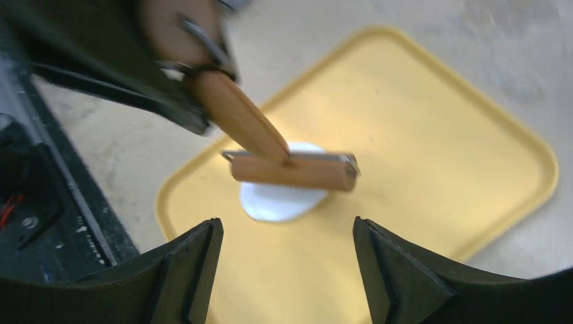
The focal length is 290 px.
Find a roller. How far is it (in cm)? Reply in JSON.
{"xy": [313, 171], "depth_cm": 21.0}
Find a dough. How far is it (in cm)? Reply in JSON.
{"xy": [271, 202], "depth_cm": 27.1}
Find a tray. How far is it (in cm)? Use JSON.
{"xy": [458, 168], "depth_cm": 24.3}
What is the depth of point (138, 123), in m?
0.368
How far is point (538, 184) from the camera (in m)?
0.224
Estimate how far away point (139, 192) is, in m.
0.331
